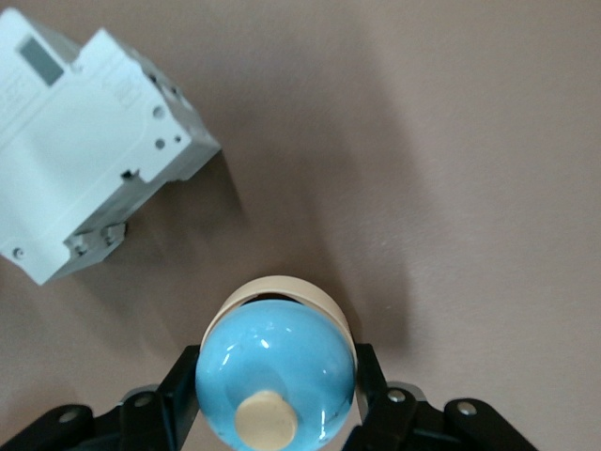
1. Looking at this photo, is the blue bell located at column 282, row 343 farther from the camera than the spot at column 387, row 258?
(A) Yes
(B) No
(B) No
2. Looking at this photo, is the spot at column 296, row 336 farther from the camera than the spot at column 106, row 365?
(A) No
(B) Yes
(A) No
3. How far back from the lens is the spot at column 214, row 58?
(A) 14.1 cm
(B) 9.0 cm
(A) 14.1 cm
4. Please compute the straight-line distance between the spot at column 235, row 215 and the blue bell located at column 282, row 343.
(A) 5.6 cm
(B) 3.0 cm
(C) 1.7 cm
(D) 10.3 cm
(A) 5.6 cm
